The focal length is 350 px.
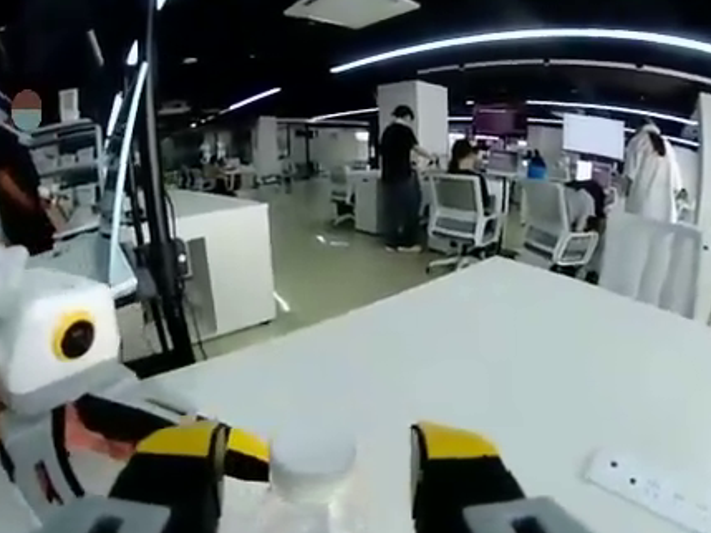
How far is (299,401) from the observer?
14.88 inches

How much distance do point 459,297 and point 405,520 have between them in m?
0.498

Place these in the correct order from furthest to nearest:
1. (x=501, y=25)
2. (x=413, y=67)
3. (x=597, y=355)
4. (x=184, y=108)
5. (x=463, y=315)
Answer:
(x=413, y=67)
(x=184, y=108)
(x=501, y=25)
(x=463, y=315)
(x=597, y=355)

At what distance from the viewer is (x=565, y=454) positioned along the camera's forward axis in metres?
0.278

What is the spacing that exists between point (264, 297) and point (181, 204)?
0.868 meters

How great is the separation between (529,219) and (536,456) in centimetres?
276.8

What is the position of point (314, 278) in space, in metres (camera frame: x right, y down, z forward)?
(-0.334, 0.101, 2.801)

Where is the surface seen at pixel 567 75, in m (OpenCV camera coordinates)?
(3.392, -2.933, 4.048)

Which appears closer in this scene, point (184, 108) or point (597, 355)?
point (597, 355)

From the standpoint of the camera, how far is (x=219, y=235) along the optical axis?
1739 mm

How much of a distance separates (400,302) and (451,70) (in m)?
5.781

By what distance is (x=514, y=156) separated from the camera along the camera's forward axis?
3.146 meters

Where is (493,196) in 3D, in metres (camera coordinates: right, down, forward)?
(1.340, -0.676, 3.132)

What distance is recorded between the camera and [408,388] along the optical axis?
40.6 cm

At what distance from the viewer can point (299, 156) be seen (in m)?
5.328

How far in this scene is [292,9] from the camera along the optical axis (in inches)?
98.70

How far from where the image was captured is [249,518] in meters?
0.221

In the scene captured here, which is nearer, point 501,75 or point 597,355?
point 597,355

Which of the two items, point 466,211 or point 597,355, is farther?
point 466,211

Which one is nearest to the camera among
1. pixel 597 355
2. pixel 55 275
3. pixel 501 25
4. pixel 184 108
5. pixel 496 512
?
pixel 496 512

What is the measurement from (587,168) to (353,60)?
3.635m

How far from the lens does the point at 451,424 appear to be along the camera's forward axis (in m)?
0.342

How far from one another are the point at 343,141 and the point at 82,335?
5.662m
